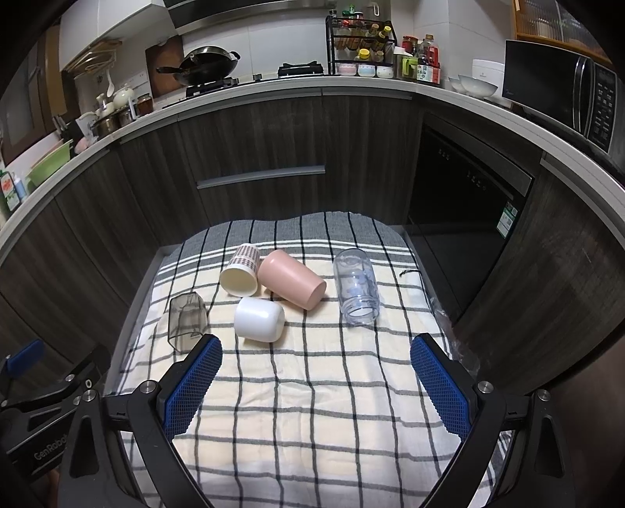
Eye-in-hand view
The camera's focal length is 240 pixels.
If we want the pink cup @ (x=283, y=274) and the dishwasher less likely to touch, which way should the dishwasher be nudged sideways in the picture, left or right? -> Right.
Would the dishwasher survive a crop that discards the left half of the image? -> Yes.
If the picture loses rows of pixels from its top, does the pink cup @ (x=283, y=274) outlast the dishwasher? -> Yes.
In standard image coordinates, where y grows downward, which of the white cup @ (x=259, y=320) or the dishwasher has the smaller y value? -> The dishwasher.
